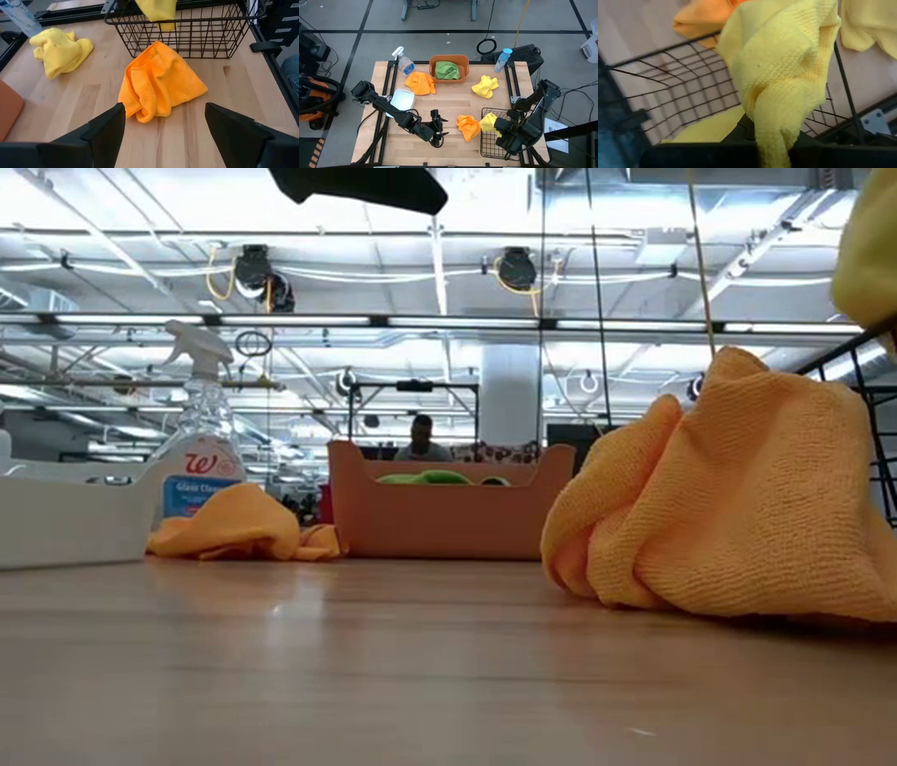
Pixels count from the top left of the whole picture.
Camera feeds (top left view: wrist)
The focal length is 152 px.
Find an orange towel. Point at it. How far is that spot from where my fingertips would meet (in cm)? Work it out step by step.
Where the fingertips would meet: at (164, 112), depth ≈ 11.0 cm
Orange towel: at (159, 84), depth ≈ 25.4 cm
Forward = object depth − fingertip depth = 25.4 − 11.0 = 14.4 cm
Right of the fingertips ≈ 0.4 cm
Down from the fingertips ≈ -2.1 cm
Total distance = √(forward² + right² + down²) = √(14.4² + 0.4² + (-2.1)²) = 14.6 cm
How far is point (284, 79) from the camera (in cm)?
30.3
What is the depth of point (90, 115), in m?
0.324
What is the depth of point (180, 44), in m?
0.404
